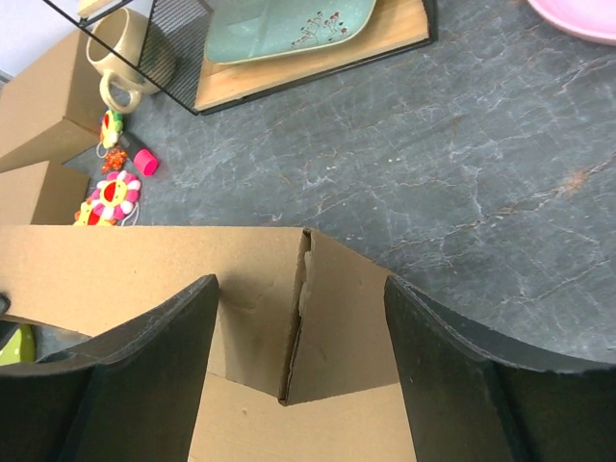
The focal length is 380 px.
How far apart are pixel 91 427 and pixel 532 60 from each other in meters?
0.354

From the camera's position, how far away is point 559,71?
27.9 cm

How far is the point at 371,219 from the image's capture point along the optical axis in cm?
32.3

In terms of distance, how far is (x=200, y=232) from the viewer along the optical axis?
0.166 meters

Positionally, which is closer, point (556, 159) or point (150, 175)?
point (556, 159)

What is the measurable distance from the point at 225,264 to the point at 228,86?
1.154ft

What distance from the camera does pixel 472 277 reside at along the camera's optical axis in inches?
10.65

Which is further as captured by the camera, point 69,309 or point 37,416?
point 69,309

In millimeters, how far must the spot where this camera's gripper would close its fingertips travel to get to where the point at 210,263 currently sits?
40

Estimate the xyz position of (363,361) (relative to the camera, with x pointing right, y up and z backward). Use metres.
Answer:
(0.028, -0.063, -0.181)

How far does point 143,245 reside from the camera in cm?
18.3

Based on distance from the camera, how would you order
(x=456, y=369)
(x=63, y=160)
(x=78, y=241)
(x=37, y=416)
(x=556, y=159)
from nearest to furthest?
(x=37, y=416)
(x=456, y=369)
(x=78, y=241)
(x=556, y=159)
(x=63, y=160)

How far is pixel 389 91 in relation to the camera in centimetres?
34.9

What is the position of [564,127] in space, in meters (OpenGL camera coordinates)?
(0.185, 0.075, -0.267)

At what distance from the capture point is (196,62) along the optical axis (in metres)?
0.517

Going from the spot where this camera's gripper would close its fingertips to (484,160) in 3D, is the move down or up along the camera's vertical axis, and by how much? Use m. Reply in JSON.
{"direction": "up", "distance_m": 0.076}

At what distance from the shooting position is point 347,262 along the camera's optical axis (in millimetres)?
168

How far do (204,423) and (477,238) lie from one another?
288 mm

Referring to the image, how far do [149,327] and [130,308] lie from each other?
93mm

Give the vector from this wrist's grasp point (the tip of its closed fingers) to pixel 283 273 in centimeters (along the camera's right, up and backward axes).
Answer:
(-0.6, 0.5, 1.2)

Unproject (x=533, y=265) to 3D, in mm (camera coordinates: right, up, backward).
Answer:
(154, -23, -253)

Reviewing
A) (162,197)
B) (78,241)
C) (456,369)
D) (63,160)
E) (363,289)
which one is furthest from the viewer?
(63,160)

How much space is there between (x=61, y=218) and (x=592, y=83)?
624mm

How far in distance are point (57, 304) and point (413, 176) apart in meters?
0.266

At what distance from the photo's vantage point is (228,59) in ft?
1.404

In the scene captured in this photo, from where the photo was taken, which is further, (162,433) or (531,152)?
(531,152)

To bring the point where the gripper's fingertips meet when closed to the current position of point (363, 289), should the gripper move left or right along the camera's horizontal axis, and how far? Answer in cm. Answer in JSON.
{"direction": "right", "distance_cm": 2.9}
